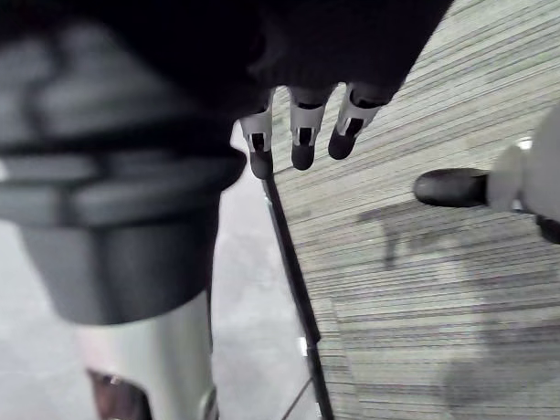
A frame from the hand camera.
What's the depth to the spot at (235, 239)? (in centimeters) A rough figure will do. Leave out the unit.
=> 56
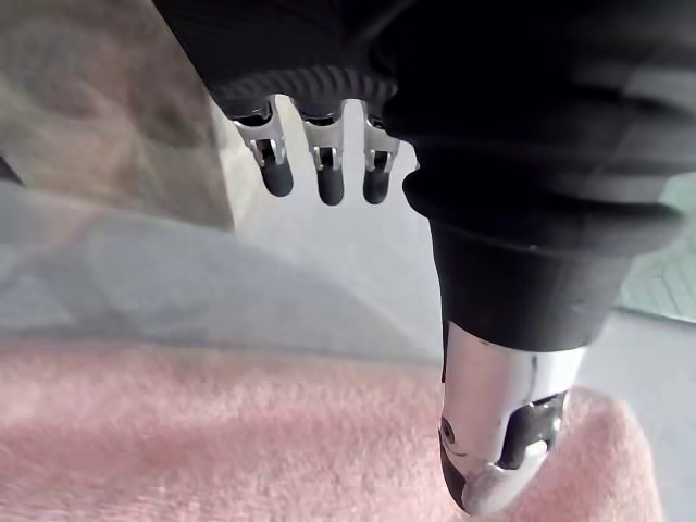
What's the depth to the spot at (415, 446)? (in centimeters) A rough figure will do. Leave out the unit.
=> 16
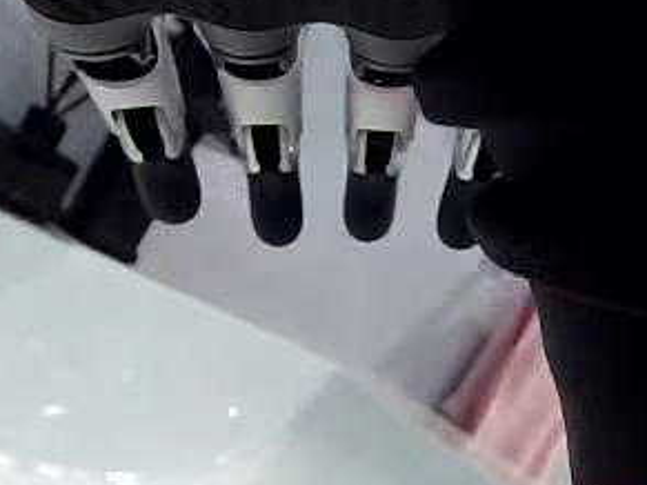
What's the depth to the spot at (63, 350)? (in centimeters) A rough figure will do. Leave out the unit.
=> 38
